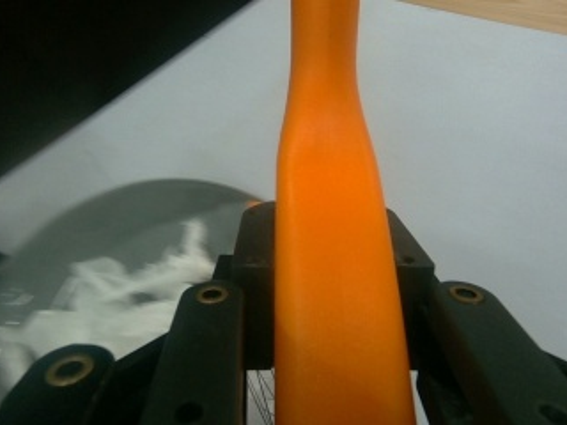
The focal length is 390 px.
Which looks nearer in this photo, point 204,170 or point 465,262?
point 465,262

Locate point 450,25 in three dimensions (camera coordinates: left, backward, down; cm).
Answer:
(-12.9, -29.5, -14.4)

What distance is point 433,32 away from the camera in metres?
0.295

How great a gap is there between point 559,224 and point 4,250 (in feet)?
1.206

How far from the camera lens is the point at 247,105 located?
31.2cm

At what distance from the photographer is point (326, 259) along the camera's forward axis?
7.5 centimetres

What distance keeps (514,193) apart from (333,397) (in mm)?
185

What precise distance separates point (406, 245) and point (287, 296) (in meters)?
0.031

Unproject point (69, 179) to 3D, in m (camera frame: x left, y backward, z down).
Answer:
(0.182, -0.325, -0.028)

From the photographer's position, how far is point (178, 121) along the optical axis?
32.8cm

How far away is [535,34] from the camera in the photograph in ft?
0.866

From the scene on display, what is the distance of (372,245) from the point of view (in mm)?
76

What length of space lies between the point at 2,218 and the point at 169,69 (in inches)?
7.87

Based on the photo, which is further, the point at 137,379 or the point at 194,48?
the point at 194,48

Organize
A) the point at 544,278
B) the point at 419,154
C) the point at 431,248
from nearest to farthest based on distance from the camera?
the point at 544,278 < the point at 431,248 < the point at 419,154

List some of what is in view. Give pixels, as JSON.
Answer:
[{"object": "dustpan", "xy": [96, 220]}]

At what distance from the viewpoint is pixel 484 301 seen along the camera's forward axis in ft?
0.229

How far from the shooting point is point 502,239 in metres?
0.192
